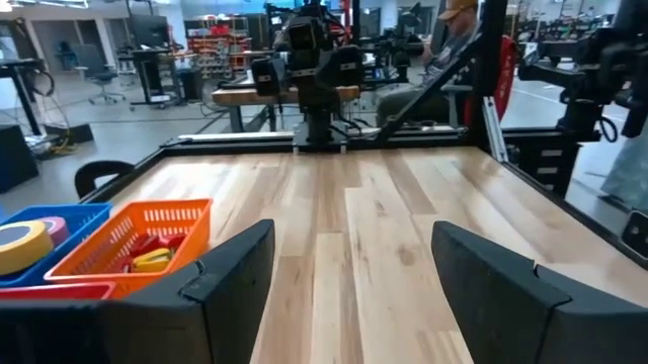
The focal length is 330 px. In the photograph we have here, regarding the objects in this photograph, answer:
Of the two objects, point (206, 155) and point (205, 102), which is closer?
point (206, 155)

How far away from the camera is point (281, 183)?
60.8cm

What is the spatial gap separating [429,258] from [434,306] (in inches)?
3.11

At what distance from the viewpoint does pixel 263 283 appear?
93mm

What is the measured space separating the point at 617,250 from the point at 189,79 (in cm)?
495.0

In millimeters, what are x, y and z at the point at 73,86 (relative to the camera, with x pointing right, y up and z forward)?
(-3346, 1306, 4287)

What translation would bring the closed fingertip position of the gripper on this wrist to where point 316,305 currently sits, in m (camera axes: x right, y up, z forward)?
(-0.020, -0.101, 0.216)

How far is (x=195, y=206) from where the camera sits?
1.378ft

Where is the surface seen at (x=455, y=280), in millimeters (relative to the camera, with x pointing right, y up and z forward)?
(36, -27, 91)

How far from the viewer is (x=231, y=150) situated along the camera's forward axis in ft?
2.530

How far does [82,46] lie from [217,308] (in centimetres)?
543.3

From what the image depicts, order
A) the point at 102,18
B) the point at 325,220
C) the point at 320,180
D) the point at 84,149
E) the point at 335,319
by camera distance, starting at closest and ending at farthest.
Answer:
the point at 335,319 < the point at 325,220 < the point at 320,180 < the point at 84,149 < the point at 102,18

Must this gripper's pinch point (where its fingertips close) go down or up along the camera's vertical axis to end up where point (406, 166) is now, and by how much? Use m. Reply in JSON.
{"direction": "up", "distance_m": 0.057}

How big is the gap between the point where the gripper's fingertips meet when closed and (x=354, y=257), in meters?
0.294

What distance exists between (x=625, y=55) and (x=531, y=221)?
468 mm

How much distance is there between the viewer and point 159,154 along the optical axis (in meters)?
0.746

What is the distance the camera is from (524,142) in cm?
74.9

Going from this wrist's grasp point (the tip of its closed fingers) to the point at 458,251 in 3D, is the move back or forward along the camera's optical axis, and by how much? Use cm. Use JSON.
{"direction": "back", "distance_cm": 2.1}

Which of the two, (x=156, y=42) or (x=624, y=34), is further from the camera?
(x=156, y=42)

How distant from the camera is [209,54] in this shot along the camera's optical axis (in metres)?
4.299

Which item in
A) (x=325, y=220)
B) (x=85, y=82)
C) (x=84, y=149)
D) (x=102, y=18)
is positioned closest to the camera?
(x=325, y=220)

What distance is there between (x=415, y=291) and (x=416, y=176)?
312 millimetres

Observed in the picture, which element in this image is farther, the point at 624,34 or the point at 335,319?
the point at 624,34

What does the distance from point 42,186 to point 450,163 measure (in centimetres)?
327.7

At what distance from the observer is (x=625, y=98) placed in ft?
2.215

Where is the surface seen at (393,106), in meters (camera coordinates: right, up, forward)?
(0.366, 0.429, 1.791)

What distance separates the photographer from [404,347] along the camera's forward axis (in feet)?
0.910
